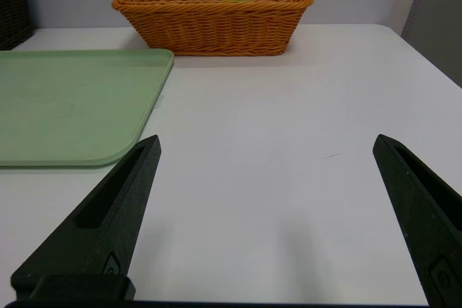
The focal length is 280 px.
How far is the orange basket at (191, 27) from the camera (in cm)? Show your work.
True size ≈ 24.4 cm
Opposite edges: (134, 27), (295, 27)
Size in the image = 295 − 134 = 161 px
Depth = focal length × true size / size in the image = 280 × 24.4 / 161 = 42.4 cm
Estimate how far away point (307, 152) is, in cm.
27.2
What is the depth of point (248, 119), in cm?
31.6
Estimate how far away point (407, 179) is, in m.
0.092
